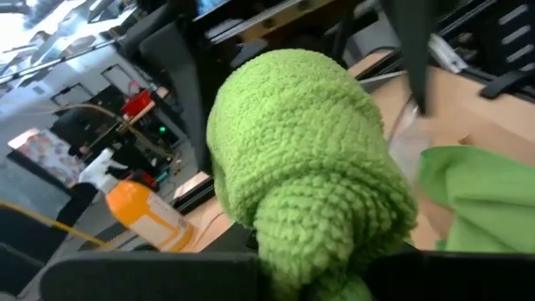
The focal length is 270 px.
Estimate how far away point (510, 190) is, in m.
0.235
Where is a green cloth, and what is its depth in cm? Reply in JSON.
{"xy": [311, 184], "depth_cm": 6.5}
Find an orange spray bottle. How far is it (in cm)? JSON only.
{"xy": [142, 211], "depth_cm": 55.3}
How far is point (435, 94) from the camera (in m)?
0.456
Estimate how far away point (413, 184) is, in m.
0.356
